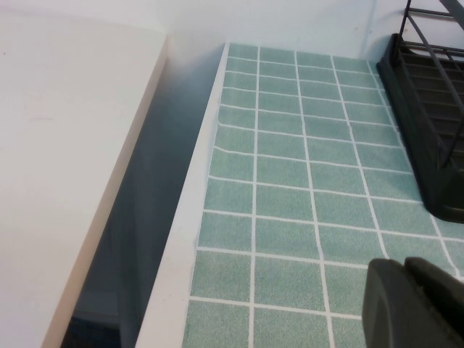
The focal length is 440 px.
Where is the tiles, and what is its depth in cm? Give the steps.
Position in the image: (290, 182)
Endpoints: (205, 195), (426, 211)
Span in the image = sqrt((426 - 205)^2 + (211 - 195)^2) = 222 px
True span: about 19.7 cm
Distance from the camera = focal length * true span / span in the image = 440 * 19.7 / 222 = 39.0 cm
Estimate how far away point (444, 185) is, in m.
0.376
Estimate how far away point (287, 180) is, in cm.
41.1
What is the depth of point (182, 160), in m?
0.751
